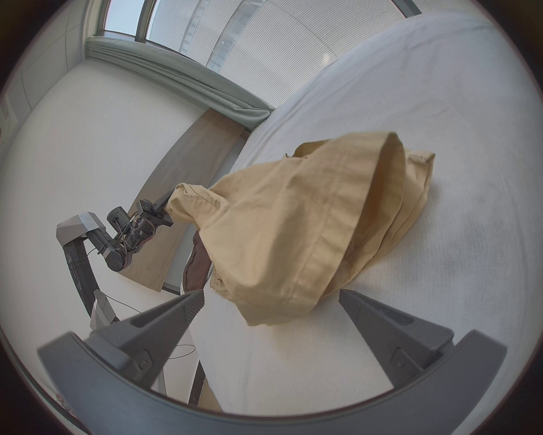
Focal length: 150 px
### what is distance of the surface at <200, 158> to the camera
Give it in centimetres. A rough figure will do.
Estimated at 100 centimetres.

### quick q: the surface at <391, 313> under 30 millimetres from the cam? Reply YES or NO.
NO.

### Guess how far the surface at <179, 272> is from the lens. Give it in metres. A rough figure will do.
0.81 metres.

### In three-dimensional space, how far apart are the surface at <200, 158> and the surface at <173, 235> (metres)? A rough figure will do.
Just about 0.59 metres.

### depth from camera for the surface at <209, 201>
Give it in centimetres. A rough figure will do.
Depth: 24 centimetres.

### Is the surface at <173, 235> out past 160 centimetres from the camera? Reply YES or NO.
NO.

